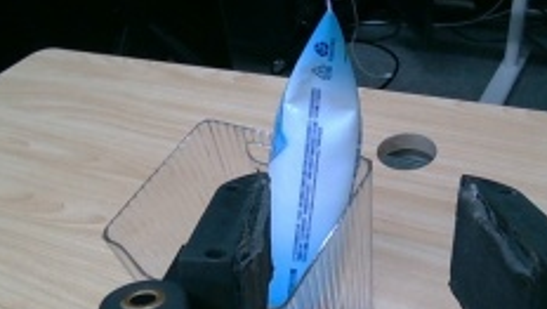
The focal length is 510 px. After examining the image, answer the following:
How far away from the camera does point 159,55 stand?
171.2cm

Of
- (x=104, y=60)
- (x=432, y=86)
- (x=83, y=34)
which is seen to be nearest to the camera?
(x=104, y=60)

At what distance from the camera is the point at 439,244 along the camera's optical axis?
1.112 ft

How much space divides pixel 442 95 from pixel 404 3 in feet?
1.487

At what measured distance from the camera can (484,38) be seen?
1.782 meters

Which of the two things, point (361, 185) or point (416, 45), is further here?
point (416, 45)

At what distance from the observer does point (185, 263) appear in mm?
74

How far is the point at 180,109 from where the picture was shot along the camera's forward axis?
1.796ft

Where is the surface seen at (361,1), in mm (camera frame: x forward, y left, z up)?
(2026, -349, 594)

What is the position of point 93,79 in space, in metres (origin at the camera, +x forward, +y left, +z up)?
(0.641, 0.212, 0.088)

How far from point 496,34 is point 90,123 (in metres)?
1.628

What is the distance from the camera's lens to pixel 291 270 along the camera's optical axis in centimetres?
24.5

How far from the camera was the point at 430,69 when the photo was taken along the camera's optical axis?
1.698m

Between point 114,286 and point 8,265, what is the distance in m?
0.101

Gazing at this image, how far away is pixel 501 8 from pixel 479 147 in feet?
5.276

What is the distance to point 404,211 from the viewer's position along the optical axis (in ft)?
1.213

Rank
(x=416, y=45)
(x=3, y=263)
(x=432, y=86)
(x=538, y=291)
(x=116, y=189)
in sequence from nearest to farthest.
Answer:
(x=538, y=291) → (x=3, y=263) → (x=116, y=189) → (x=432, y=86) → (x=416, y=45)

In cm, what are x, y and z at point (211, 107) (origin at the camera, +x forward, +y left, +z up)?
(53.8, 6.2, 4.7)

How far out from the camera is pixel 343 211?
0.751ft

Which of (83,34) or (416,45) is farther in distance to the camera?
(416,45)

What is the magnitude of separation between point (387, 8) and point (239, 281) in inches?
80.35

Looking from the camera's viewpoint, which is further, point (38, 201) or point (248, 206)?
point (38, 201)

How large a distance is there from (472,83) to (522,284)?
1.642 m
